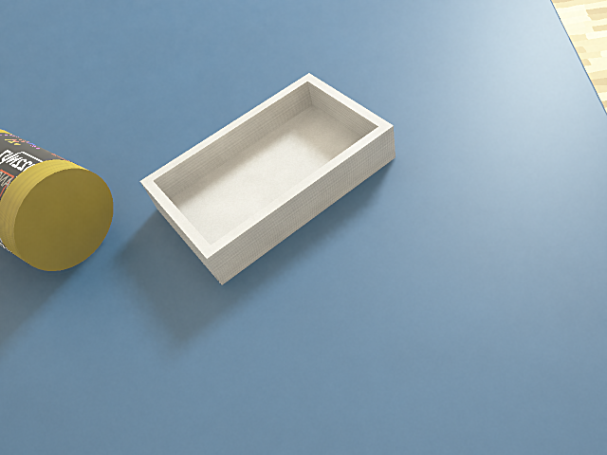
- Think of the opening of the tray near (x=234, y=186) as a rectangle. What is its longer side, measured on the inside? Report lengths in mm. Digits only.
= 109
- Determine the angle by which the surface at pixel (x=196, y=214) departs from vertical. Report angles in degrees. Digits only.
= 90
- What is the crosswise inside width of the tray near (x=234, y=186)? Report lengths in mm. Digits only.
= 62
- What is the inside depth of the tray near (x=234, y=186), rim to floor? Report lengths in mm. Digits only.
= 18
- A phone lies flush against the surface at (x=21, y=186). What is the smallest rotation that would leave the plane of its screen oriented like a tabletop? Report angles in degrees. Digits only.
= 9
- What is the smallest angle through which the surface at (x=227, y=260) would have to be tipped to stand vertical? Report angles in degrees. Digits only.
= 0
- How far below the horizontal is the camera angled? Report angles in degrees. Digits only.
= 50
